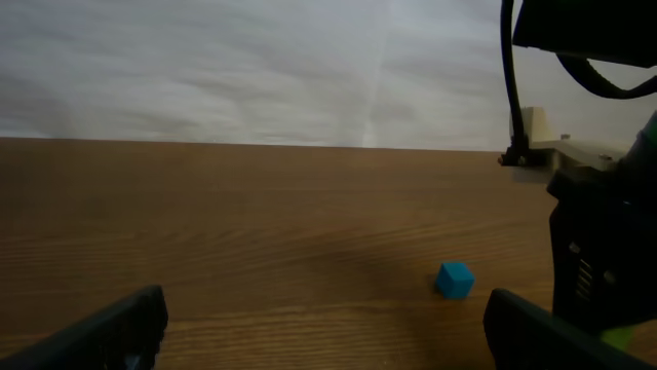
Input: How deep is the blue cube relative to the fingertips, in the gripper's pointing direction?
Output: The remaining forward travel before the fingers are even with the blue cube is 19.6 centimeters.
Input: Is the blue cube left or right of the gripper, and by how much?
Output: The lateral shift required before the jaws line up with the blue cube is 12.4 centimeters to the right.
